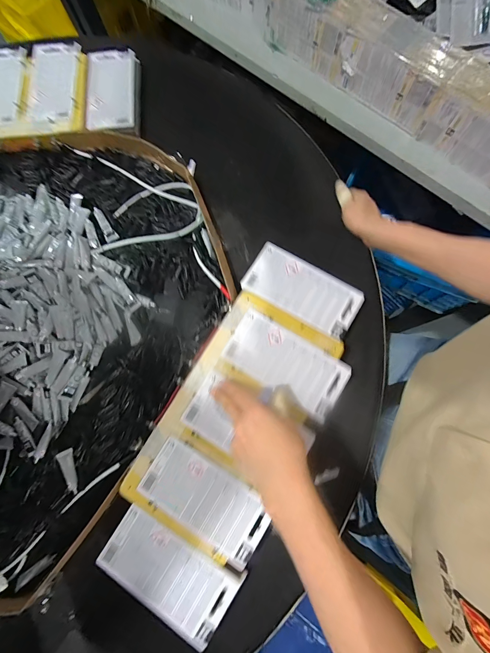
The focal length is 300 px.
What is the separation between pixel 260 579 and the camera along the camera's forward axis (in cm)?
50.3

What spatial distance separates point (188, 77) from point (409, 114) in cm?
38.6

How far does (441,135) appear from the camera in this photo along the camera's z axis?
1.494 feet

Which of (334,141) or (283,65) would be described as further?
(334,141)

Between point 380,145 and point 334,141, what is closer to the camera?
point 380,145

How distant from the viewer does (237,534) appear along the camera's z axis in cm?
35.4

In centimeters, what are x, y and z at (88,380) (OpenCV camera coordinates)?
(-22.8, 7.9, 43.1)

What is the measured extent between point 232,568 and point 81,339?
14.11 inches

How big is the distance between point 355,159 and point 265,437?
0.675 meters

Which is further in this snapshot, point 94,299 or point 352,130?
point 352,130

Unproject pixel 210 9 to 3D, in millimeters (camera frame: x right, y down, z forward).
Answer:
(-66, -605, 565)

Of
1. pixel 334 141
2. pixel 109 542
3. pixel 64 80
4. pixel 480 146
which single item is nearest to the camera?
pixel 109 542

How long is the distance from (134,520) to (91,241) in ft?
1.321

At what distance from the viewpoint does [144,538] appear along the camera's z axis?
359mm

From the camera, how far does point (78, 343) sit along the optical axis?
1.415 feet

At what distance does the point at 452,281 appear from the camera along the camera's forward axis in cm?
38.3

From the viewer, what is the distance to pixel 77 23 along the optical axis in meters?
0.961

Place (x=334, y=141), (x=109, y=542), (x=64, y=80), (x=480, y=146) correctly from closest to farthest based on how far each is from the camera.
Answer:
(x=109, y=542) < (x=480, y=146) < (x=64, y=80) < (x=334, y=141)

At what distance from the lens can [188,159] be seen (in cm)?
51.7

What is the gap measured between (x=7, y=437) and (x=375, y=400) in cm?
52.6

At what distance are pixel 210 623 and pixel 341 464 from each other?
242 mm

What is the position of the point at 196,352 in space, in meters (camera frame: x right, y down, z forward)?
(-0.070, 0.038, 0.427)

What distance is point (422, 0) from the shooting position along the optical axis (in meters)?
0.497
